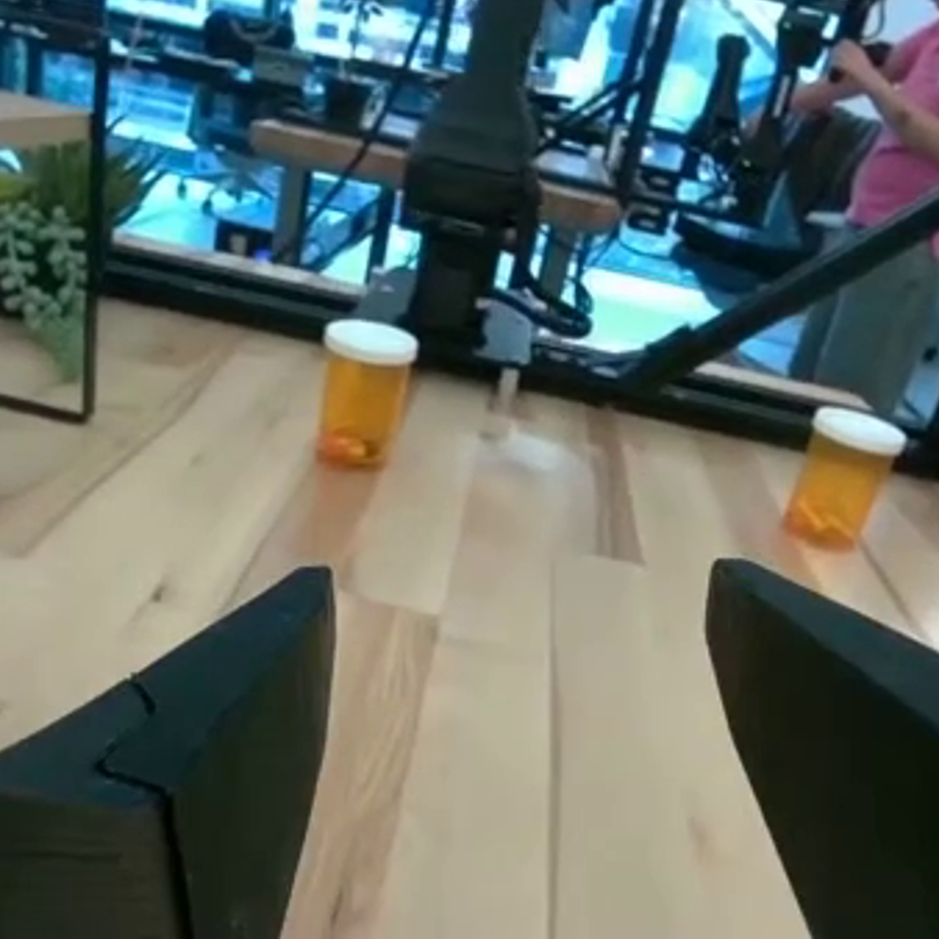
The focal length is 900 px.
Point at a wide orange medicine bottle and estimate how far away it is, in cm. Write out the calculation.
Pixel: (368, 345)
Edges: (362, 464), (373, 323)
Size in the image = √((373 - 362)² + (464 - 323)²) = 141 px
Real size ≈ 7.1 cm
Distance = focal length × real size / size in the image = 900 × 7.1 / 141 = 45.3 cm
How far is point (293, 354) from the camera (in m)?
0.595
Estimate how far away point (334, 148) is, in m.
1.832
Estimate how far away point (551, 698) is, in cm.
31.7
